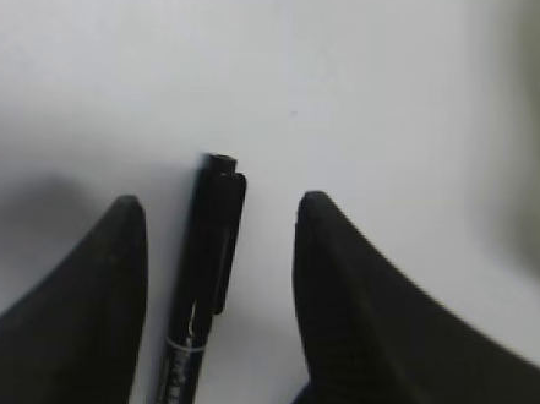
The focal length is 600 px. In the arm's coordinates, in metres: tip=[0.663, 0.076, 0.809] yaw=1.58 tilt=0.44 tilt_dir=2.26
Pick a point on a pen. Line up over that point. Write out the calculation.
Pen: at (202, 289)
Spot straight below the gripper: (171, 194)
Gap right in the picture ≈ 0.005 m
Gap up in the picture ≈ -0.023 m
Picture right, in the arm's axes = (cos(yaw), sin(yaw)) = (cos(1.58), sin(1.58)) = (-0.009, 1.000)
Picture up, in the arm's axes = (-sin(yaw), cos(yaw)) = (-1.000, -0.009)
Move = gap right × picture right + gap up × picture up = 0.005 × (-0.009, 1.000) + (-0.023) × (-1.000, -0.009) = (0.023, 0.005) m
New position = tip + move = (0.663, 0.076) + (0.023, 0.005) = (0.686, 0.081) m
Distance to move = √(0.023² + 0.005²) = 0.024 m
Lined up before the move (within 0.02 m)? 0.024 ≥ 0.02, so no
